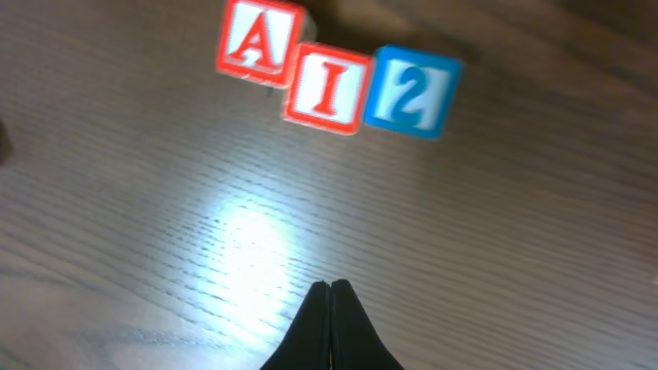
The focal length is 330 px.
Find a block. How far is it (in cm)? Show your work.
Pixel: (414, 83)
Edge pixels: (401, 133), (421, 51)
Size in the image = √((421 - 401)² + (133 - 51)²) = 84 px
Real size ≈ 3.0 cm
Depth = focal length × real size / size in the image = 330 × 3.0 / 84 = 11.8 cm
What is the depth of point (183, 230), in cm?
18.1
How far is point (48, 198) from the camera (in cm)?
18.7
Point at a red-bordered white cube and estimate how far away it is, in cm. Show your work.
Pixel: (263, 22)
Edge pixels: (222, 30), (294, 48)
Size in the image = √((294 - 222)² + (48 - 30)²) = 74 px
Real size ≈ 2.9 cm
Depth = focal length × real size / size in the image = 330 × 2.9 / 74 = 12.9 cm
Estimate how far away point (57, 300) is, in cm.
20.2
